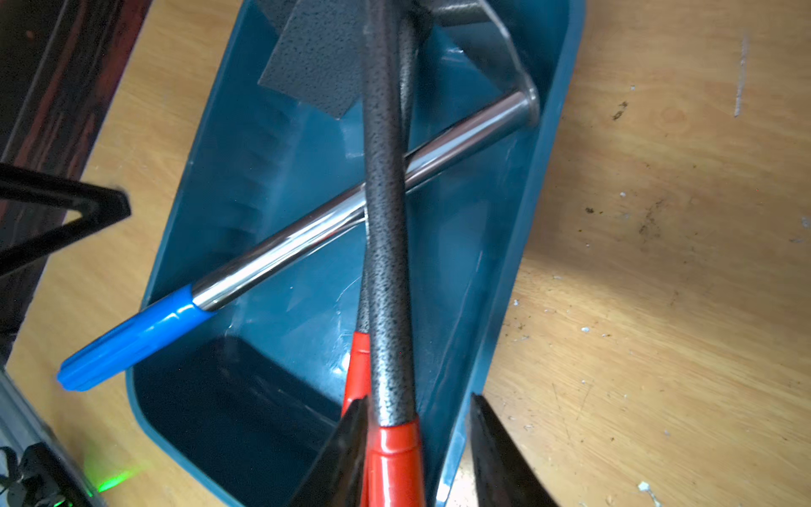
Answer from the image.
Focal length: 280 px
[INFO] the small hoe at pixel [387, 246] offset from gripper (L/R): Left 12 mm
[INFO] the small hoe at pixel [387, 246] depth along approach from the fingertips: 61 mm
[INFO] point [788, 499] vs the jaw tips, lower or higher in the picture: Lower
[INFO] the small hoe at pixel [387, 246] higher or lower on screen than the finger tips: Higher
